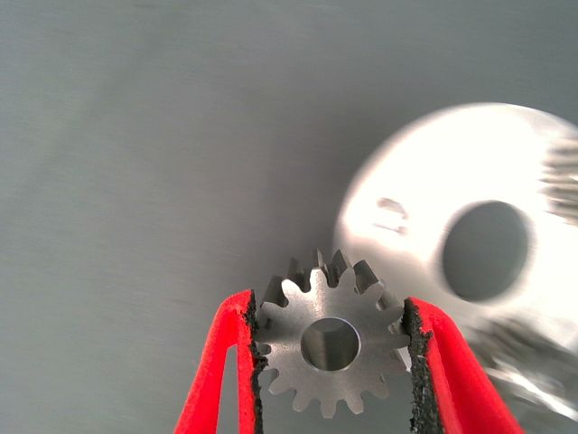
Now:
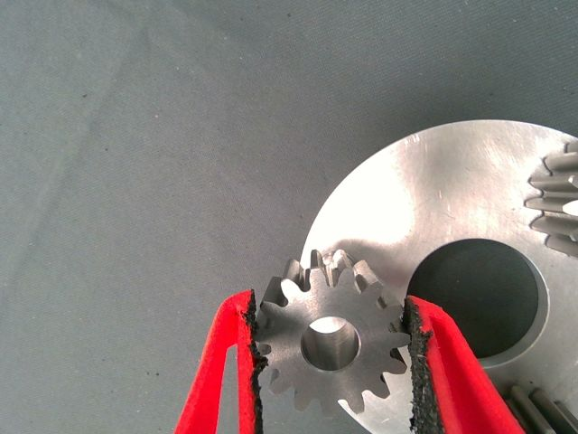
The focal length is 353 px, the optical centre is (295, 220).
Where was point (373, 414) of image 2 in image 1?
hidden
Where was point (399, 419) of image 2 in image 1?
hidden
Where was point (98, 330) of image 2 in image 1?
[120, 258]
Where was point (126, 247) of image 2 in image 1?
[167, 175]
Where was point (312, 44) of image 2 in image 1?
[384, 13]
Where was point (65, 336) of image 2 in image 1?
[78, 262]
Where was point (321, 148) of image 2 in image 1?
[376, 109]
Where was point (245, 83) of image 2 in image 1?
[317, 34]
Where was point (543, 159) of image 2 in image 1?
[549, 146]
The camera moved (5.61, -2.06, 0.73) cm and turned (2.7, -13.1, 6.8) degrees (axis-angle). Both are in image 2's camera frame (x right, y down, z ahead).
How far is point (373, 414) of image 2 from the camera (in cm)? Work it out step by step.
In image 1: hidden, so can't triangulate
Estimated depth: about 14.3 cm
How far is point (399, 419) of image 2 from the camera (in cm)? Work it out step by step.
In image 1: hidden, so can't triangulate
Estimated depth: about 14.1 cm
